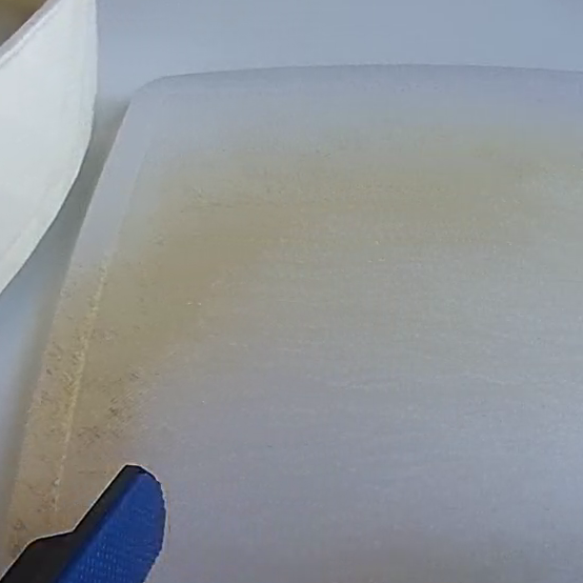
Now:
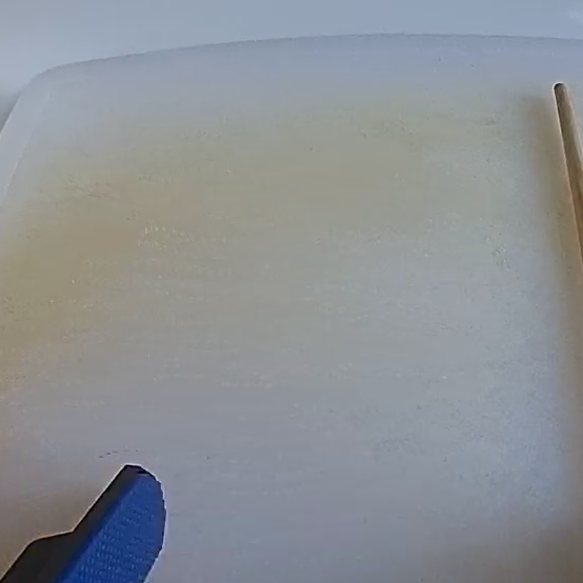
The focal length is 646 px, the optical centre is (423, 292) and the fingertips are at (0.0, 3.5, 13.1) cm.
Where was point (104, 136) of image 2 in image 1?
[227, 150]
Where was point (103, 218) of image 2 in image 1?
[236, 228]
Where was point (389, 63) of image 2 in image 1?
[488, 96]
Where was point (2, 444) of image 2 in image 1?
[151, 435]
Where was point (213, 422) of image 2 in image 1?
[352, 421]
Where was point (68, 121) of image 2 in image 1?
[185, 131]
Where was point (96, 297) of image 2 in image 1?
[236, 302]
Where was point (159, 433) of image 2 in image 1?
[296, 431]
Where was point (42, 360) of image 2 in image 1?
[187, 358]
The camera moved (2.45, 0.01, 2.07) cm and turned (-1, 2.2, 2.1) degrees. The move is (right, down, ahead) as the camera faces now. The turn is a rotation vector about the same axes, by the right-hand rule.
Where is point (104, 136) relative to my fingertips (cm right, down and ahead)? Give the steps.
Match in image 1: (227, 150)
Lens distortion: too large to triangulate
Depth by eye ≈ 18.2 cm
Right of the camera ≈ -10.1 cm
Down from the camera ≈ -4.9 cm
From the fingertips = (right, down, depth) − fingertips = (-10.1, -4.9, 18.2) − (0.0, 3.5, 13.1) = (-10.1, -8.4, 5.1) cm
Would closing now pinch that exact spot? no
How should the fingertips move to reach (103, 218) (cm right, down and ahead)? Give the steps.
Match in image 1: (236, 228)
Lens distortion: too large to triangulate
Depth by eye ≈ 16.1 cm
Right of the camera ≈ -8.8 cm
Down from the camera ≈ -2.0 cm
From the fingertips = (right, down, depth) − fingertips = (-8.8, -2.0, 16.1) − (0.0, 3.5, 13.1) = (-8.8, -5.5, 3.0) cm
Would closing now pinch that exact spot? no
